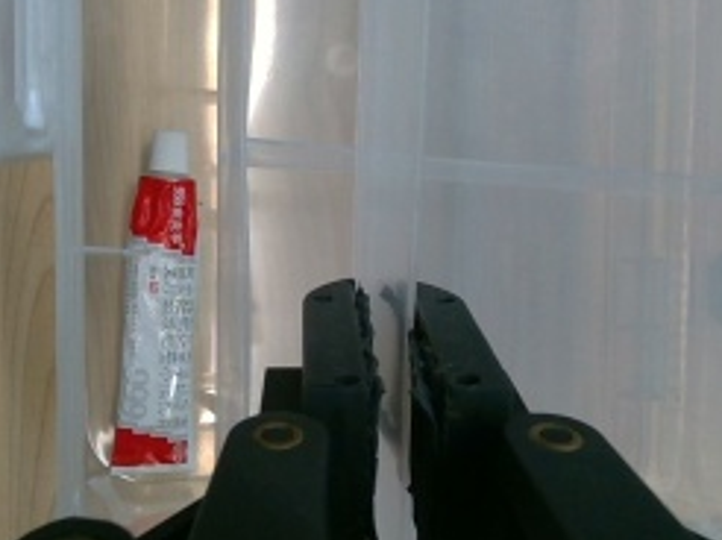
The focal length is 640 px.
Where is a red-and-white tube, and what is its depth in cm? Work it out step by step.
Position in the image: (154, 327)
Opposite edges: (150, 465), (177, 134)
Apparent size = √((177 - 150)² + (465 - 134)²) = 332 px
Actual size ≈ 12.9 cm
Distance = focal length × actual size / apparent size = 640 × 12.9 / 332 = 24.9 cm
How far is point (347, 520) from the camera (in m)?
0.07
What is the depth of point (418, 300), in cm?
9.3
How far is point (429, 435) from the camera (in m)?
0.08
